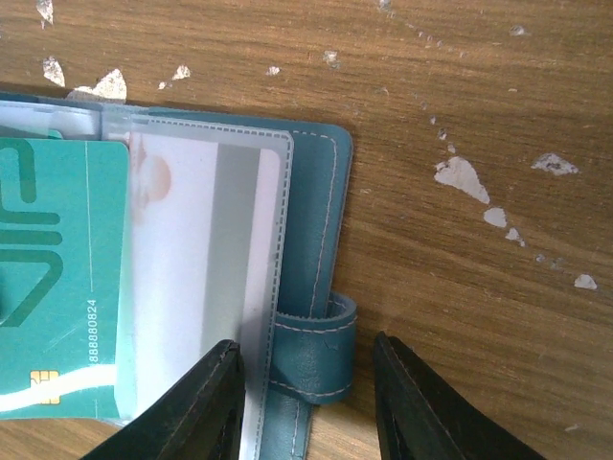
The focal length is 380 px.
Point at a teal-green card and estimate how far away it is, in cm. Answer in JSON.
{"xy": [62, 187], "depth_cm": 10.5}
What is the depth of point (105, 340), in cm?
11.1
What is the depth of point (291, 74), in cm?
9.5
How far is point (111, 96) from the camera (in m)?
0.112
